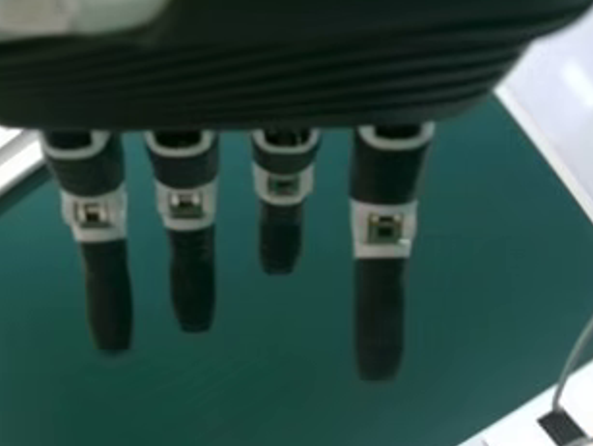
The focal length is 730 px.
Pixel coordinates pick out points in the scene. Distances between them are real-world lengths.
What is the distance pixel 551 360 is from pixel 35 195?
56.4 cm

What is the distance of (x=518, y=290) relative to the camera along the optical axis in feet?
2.017

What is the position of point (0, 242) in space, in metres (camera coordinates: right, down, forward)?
(-0.332, 0.016, 0.780)

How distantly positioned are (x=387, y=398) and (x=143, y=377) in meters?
0.236

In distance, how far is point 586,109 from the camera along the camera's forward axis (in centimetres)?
65.6

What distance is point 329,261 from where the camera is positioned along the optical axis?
26.43 inches

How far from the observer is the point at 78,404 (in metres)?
0.687

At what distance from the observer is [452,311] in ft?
2.048

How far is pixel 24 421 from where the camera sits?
2.278 feet

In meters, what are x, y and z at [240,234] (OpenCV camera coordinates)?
(-0.053, 0.010, 0.704)

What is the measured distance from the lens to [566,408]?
529mm

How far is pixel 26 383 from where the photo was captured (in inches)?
27.93

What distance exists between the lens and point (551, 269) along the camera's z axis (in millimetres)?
613

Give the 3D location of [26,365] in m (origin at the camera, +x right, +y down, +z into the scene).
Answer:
(-0.283, 0.147, 0.717)

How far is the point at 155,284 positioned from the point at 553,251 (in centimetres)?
37.7
